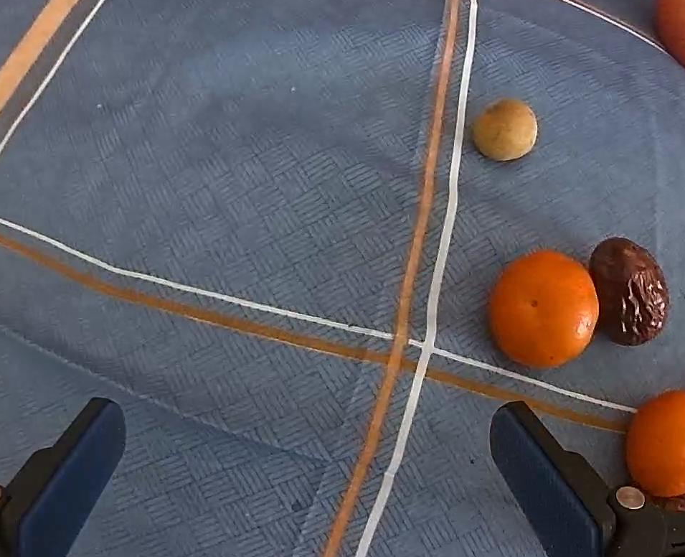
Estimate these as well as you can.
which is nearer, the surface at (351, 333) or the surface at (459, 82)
The surface at (351, 333) is closer.
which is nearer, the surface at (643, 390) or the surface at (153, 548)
The surface at (153, 548) is closer.
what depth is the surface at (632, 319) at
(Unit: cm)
It's 12.4 cm away.
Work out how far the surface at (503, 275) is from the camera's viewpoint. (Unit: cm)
Around 13.3 cm.
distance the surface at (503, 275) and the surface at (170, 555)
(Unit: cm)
Around 14.1 cm, point to point.
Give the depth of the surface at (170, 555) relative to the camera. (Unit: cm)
11.6 cm.
